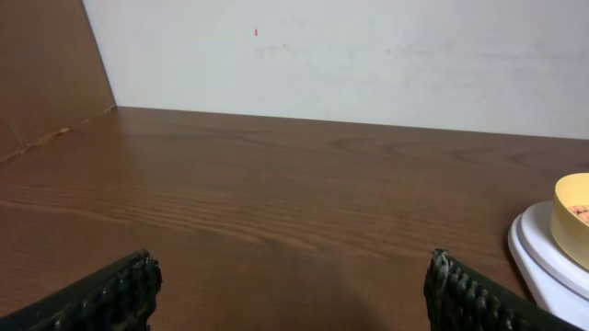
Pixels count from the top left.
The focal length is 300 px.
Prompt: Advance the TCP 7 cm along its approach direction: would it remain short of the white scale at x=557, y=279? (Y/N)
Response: Y

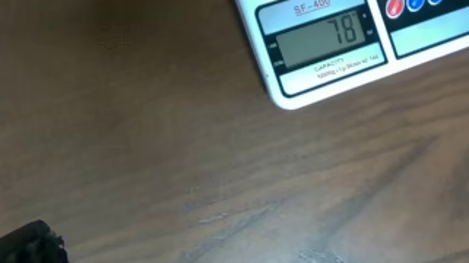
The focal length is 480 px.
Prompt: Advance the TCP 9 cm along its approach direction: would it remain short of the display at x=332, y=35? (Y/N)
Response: Y

